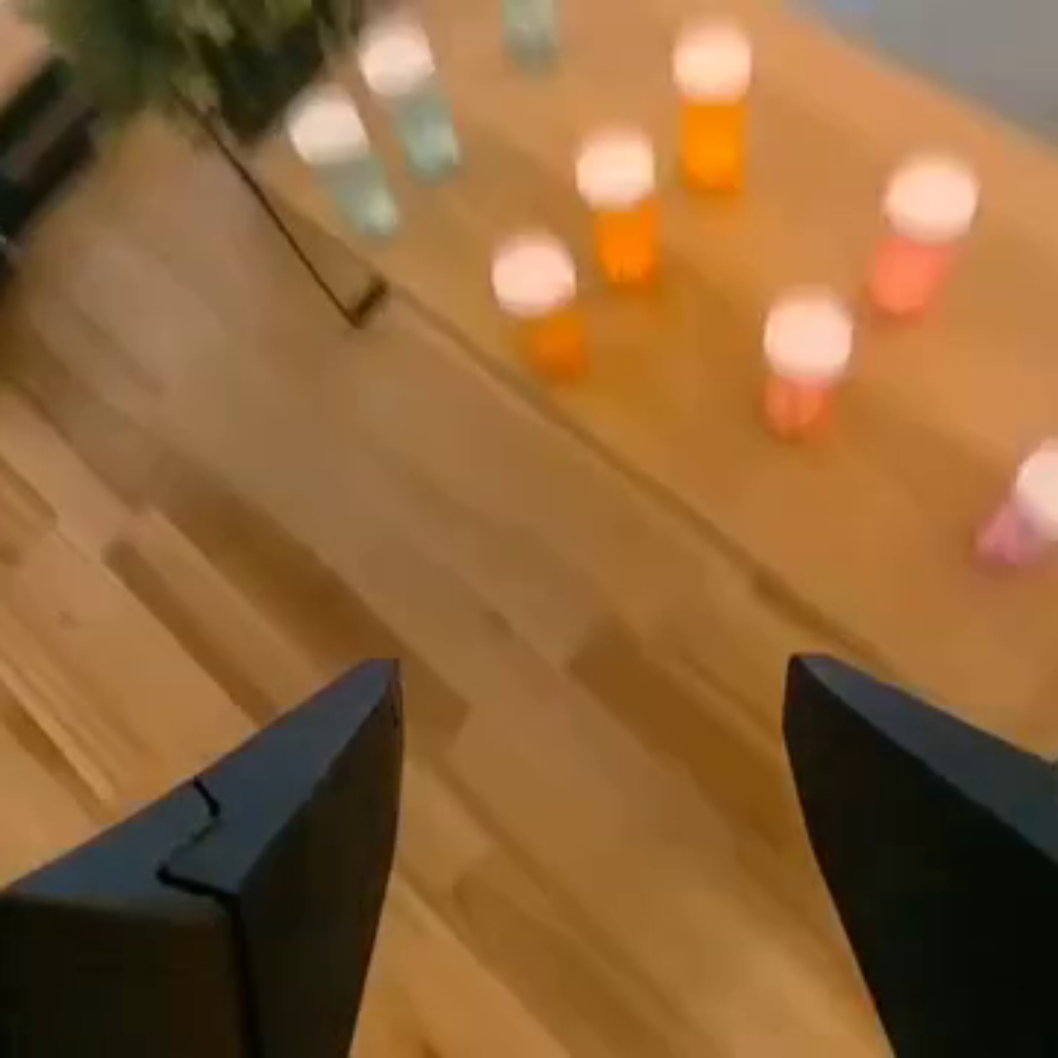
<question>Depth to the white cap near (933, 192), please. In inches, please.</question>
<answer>About 11.8 inches from the camera.</answer>
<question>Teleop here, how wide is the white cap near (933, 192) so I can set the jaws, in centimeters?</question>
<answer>Probably around 2.7 centimeters.</answer>
